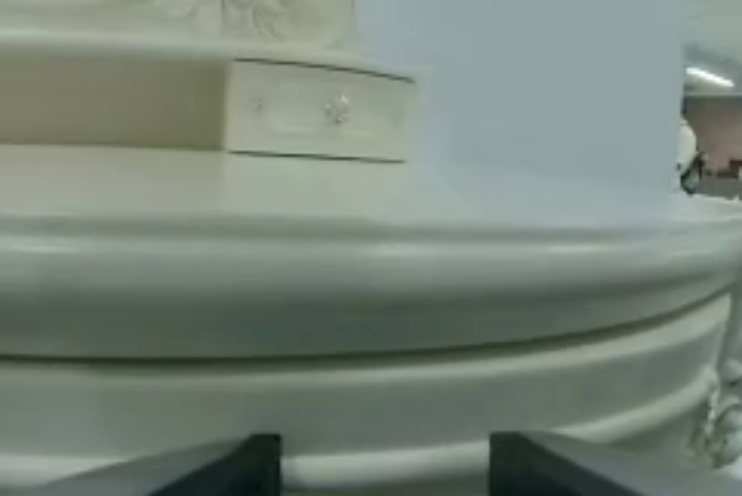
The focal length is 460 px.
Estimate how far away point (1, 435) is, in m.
0.083
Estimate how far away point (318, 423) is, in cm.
9.9
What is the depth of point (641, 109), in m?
0.763
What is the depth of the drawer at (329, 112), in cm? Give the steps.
Real span ≈ 16.3 cm
Edges: (230, 106), (412, 118)
Span in the image = sqrt((412 - 230)^2 + (118 - 106)^2) = 182 px
Distance = focal length * real span / span in the image = 460 * 16.3 / 182 = 41.2 cm
